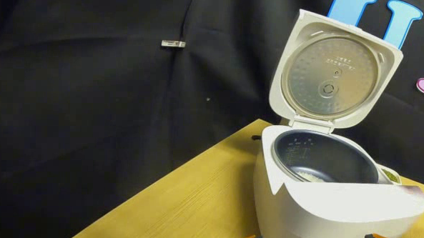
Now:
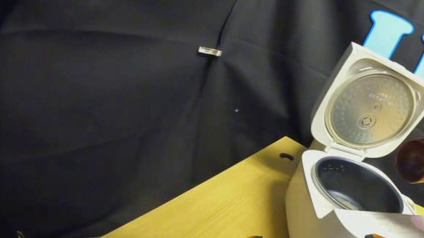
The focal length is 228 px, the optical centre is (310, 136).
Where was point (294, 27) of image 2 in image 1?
[255, 9]
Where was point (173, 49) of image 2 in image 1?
[137, 47]
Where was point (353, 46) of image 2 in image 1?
[301, 12]
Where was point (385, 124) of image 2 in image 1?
[350, 90]
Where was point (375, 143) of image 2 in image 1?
[342, 112]
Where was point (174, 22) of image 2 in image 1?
[135, 19]
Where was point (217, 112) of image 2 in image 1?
[189, 103]
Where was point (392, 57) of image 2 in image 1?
[357, 28]
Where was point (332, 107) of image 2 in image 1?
[288, 77]
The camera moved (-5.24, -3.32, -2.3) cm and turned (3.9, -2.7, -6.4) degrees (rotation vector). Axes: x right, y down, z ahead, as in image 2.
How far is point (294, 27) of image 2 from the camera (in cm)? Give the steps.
Same point in image 1: (255, 9)
Lens distortion: too large to triangulate
Depth ≈ 78.0 cm
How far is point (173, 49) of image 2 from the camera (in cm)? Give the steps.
Same point in image 1: (137, 47)
Lens distortion: too large to triangulate
Depth ≈ 60.3 cm
